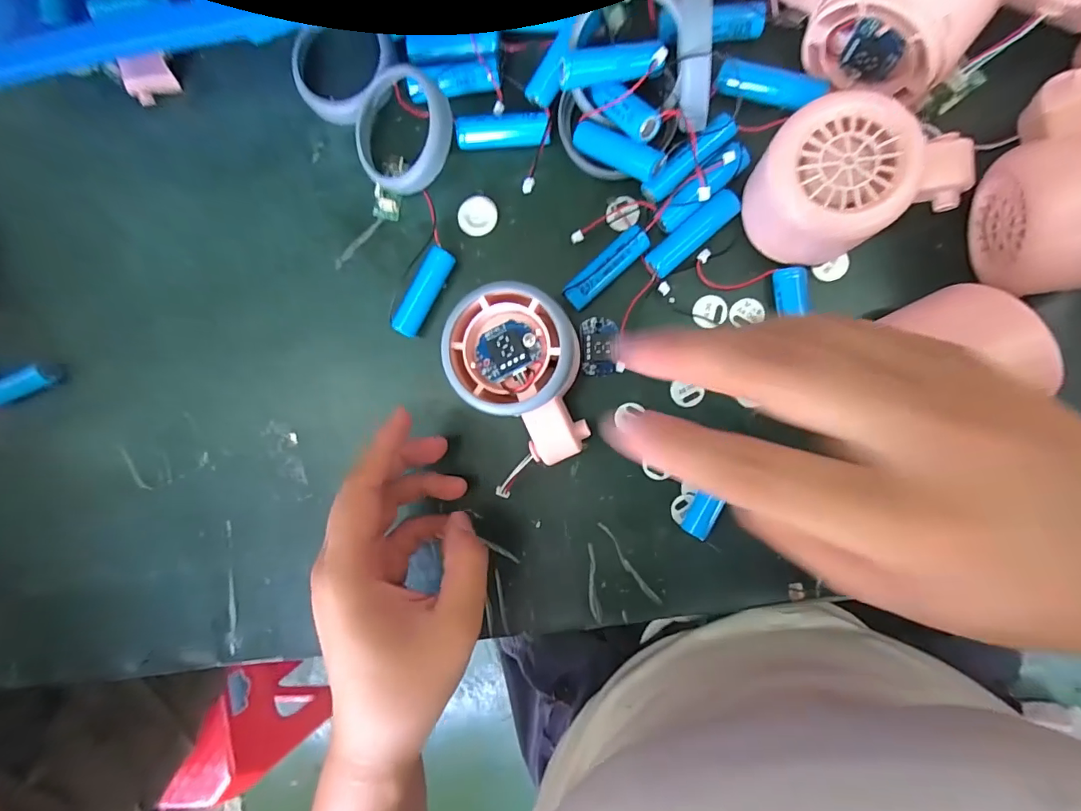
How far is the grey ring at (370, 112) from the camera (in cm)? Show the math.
Opposite edges: (404, 63), (404, 196)
Actual size ≈ 7.0 cm
Size in pixels = 196 - 63 = 133 px
Focal length ≈ 480 px
Depth = focal length * actual size / size in pixels = 480 * 7.0 / 133 = 25.3 cm
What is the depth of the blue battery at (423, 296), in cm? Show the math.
Opposite edges: (445, 249), (400, 334)
Actual size ≈ 5.3 cm
Size in pixels = sqrt((445 - 400)^2 + (334 - 249)^2) = 96 px
Depth = focal length * actual size / size in pixels = 480 * 5.3 / 96 = 26.5 cm
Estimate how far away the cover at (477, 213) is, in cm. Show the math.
Opposite edges: (477, 195), (477, 237)
Actual size ≈ 2.3 cm
Size in pixels = 237 - 195 = 42 px
Depth = focal length * actual size / size in pixels = 480 * 2.3 / 42 = 26.3 cm
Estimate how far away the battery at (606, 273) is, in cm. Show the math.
Opposite edges: (568, 302), (646, 231)
Actual size ≈ 5.3 cm
Size in pixels = sqrt((646 - 568)^2 + (302 - 231)^2) = 105 px
Depth = focal length * actual size / size in pixels = 480 * 5.3 / 105 = 24.2 cm
